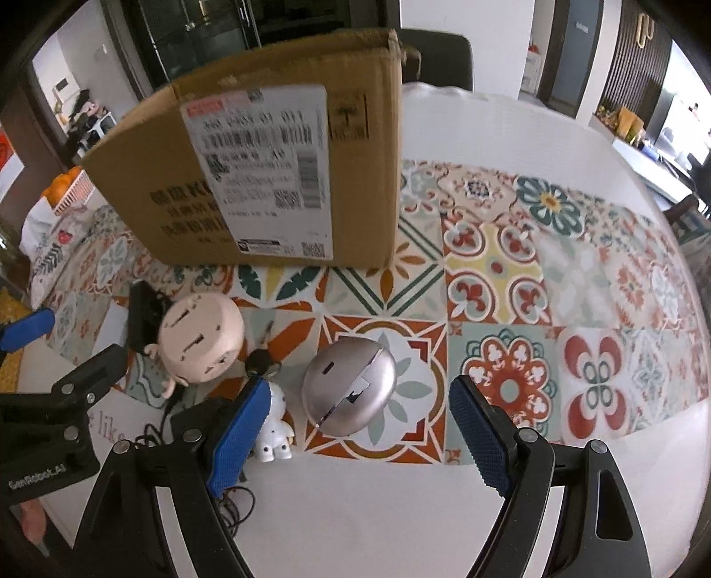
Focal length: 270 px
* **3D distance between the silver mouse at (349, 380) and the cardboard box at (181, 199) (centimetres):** 16
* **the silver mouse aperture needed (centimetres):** 6
